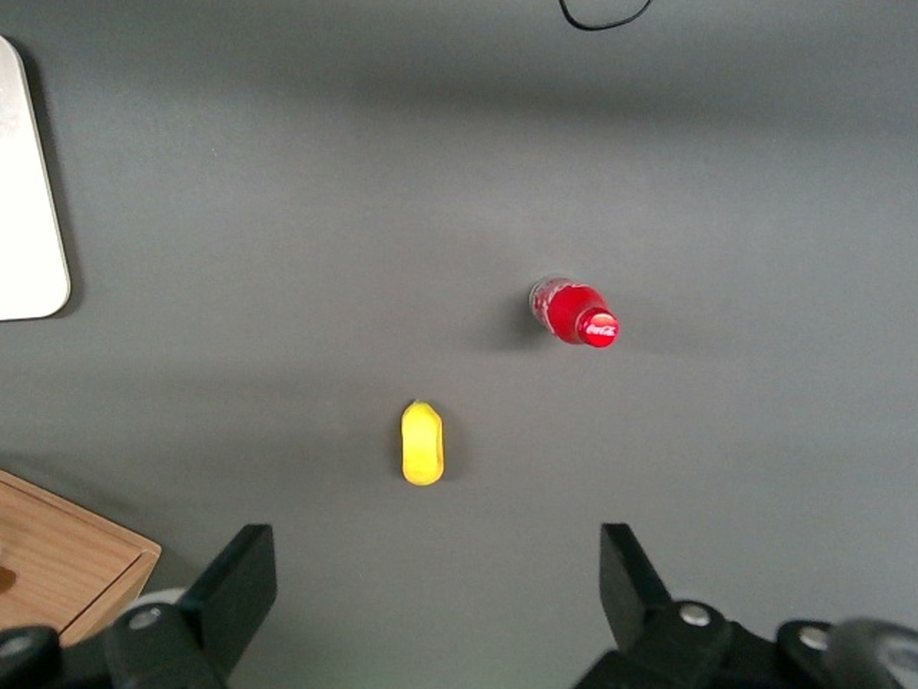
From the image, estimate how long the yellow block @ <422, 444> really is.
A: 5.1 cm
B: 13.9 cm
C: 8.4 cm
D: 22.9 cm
C
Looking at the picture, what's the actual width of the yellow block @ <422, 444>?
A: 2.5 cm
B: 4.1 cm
B
